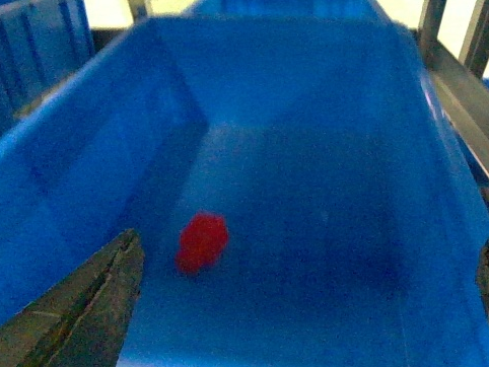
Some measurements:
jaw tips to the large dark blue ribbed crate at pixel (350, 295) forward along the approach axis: 191 millimetres
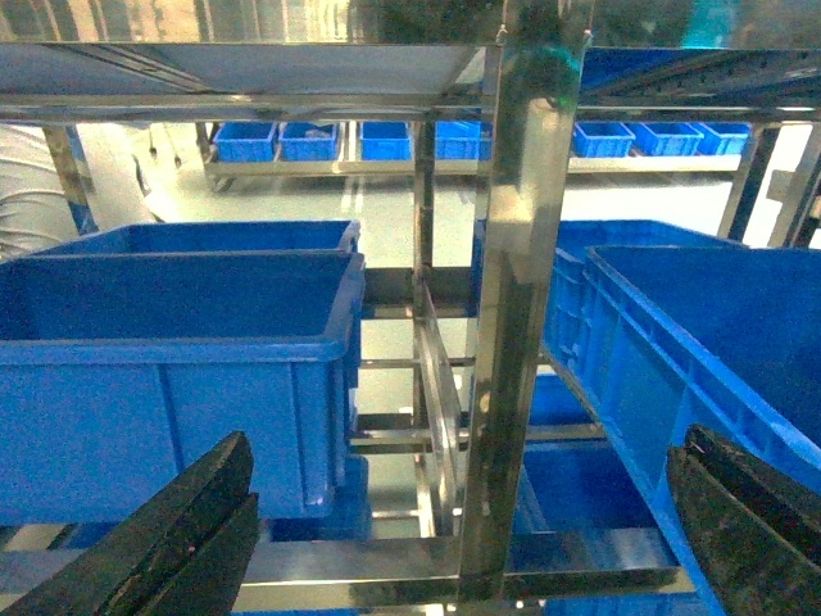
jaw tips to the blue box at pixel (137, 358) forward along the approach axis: 230 millimetres
